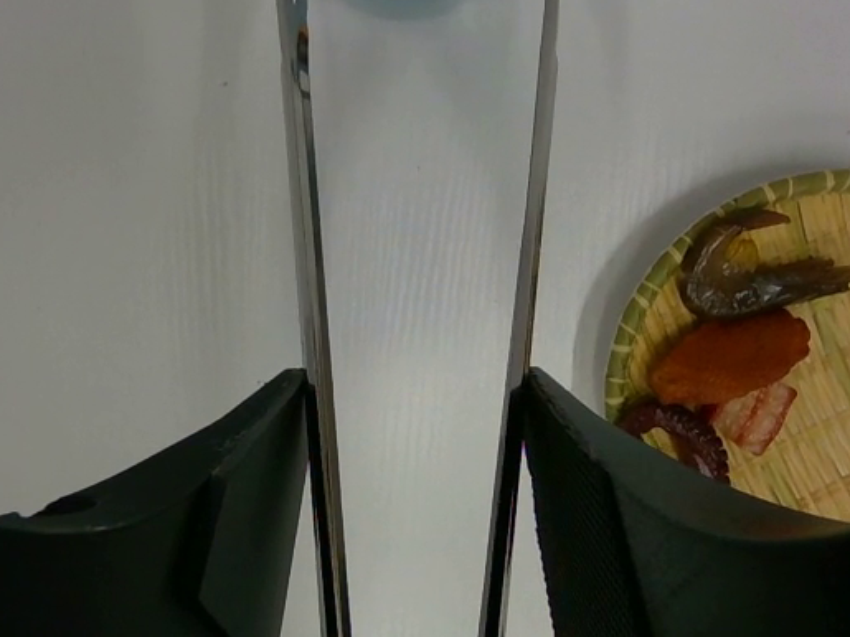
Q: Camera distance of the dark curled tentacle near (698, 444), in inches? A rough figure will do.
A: ~11 in.
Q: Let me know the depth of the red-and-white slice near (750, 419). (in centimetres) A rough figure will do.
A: ~27 cm.
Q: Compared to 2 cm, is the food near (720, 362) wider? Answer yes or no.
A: Yes.
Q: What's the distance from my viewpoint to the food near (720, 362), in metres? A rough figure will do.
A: ~0.26 m.
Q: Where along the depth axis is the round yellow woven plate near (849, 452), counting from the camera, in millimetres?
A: ~285 mm.
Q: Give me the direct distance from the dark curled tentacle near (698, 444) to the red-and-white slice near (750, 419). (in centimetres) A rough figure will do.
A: ~3 cm.
